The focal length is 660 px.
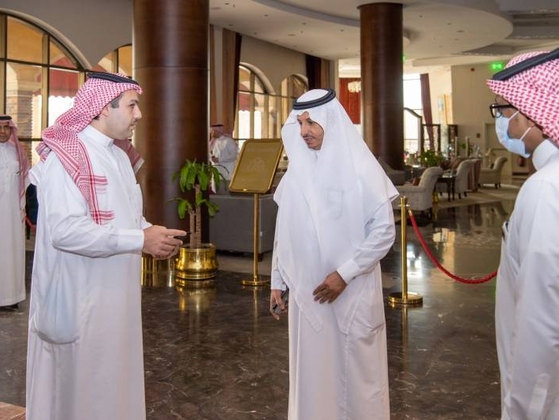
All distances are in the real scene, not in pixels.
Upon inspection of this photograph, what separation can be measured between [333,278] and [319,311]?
173 mm

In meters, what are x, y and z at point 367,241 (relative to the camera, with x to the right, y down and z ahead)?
(0.37, 0.13, 2.75)

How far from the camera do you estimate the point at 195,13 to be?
7925 mm

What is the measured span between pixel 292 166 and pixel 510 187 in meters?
20.9

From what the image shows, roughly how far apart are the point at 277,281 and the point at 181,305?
3217 millimetres

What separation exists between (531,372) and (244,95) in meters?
17.2

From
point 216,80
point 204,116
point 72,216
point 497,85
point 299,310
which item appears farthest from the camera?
point 216,80

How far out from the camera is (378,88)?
48.8 ft

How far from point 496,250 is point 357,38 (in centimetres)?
1055

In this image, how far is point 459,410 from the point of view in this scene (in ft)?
11.6

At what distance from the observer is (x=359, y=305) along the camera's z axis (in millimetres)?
2771

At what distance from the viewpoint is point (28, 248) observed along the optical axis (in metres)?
9.87

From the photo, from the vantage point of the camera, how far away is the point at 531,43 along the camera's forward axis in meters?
22.0

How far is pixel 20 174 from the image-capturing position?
19.9 feet

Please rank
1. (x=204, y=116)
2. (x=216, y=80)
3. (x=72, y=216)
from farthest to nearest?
(x=216, y=80)
(x=204, y=116)
(x=72, y=216)

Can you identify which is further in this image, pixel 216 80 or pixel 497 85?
pixel 216 80

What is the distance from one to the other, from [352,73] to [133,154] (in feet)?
74.0

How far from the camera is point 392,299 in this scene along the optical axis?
6.06 m

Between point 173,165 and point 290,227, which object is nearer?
point 290,227

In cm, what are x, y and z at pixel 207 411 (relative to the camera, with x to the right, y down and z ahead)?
(-39, 109, 355)

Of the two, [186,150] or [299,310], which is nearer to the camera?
[299,310]

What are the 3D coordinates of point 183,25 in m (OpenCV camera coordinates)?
(-1.15, -2.20, 7.84)

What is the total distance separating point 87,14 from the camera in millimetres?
12834
